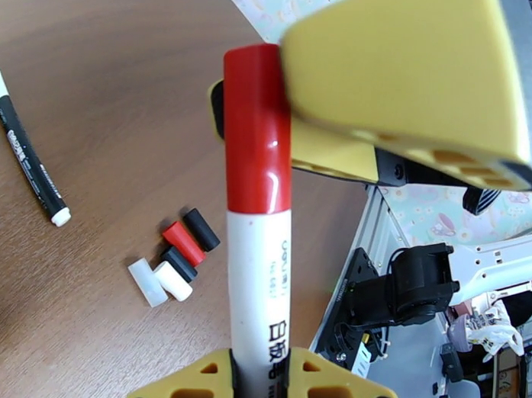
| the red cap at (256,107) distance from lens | 7 cm. |
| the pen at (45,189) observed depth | 18 cm. |
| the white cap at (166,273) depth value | 23 cm. |
